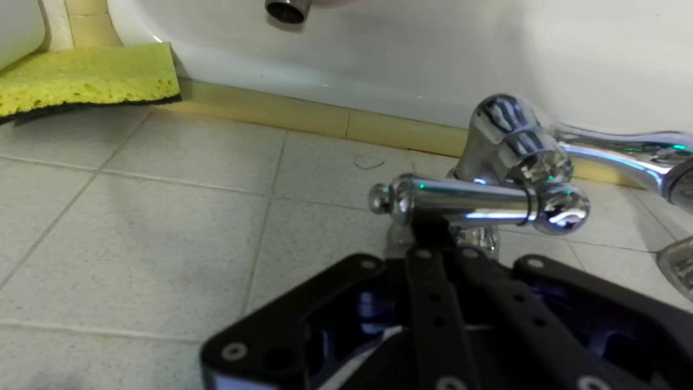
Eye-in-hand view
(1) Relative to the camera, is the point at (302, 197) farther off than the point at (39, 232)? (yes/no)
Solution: yes
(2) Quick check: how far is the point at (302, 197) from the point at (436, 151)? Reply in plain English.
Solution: Straight-line distance, the point at (302, 197) to the point at (436, 151): 0.148 metres.
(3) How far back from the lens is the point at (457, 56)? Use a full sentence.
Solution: The distance between the lens and the point at (457, 56) is 0.464 metres.
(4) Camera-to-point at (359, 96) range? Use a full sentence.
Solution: From the lens, the point at (359, 96) is about 0.355 metres away.
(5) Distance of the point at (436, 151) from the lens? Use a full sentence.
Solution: The depth of the point at (436, 151) is 0.362 metres.
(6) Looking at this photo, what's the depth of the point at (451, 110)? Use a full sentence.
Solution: The picture puts the point at (451, 110) at a depth of 0.367 metres.
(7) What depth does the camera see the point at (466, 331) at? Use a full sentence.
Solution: Measured from the camera, the point at (466, 331) is 0.090 metres away.
